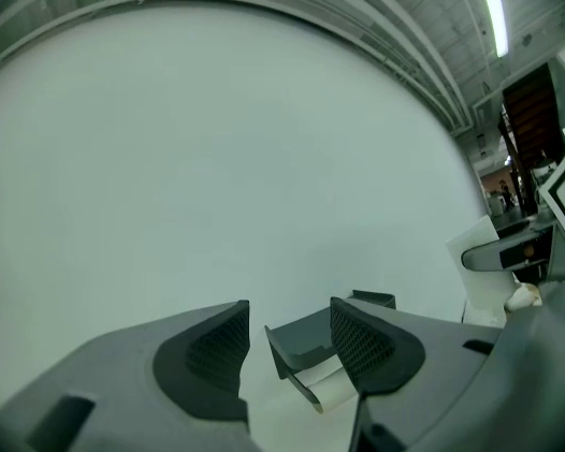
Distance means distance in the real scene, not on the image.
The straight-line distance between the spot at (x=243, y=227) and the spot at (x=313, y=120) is 0.303m.
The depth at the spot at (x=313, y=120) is 0.337m.
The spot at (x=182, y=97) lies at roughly 0.232m from the camera.
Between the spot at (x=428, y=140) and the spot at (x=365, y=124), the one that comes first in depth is the spot at (x=365, y=124).
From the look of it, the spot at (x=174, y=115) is 0.221m from the camera.
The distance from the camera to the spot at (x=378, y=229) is 0.331m.
